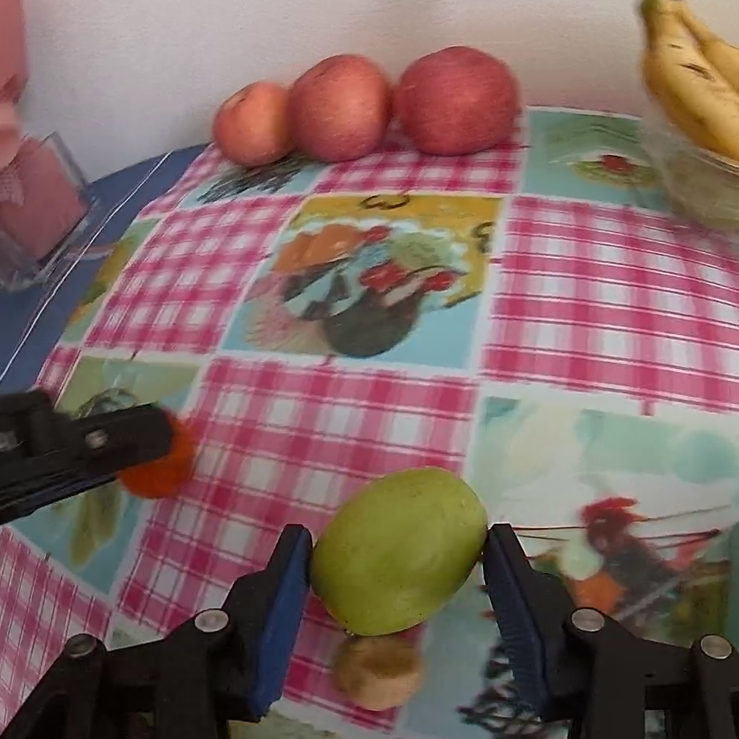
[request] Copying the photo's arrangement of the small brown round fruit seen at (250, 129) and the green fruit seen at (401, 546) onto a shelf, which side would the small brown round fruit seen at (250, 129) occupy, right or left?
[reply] left
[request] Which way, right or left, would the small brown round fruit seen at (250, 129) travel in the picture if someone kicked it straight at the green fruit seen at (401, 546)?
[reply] right
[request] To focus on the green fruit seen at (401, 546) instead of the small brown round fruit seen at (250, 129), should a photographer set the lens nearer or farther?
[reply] nearer
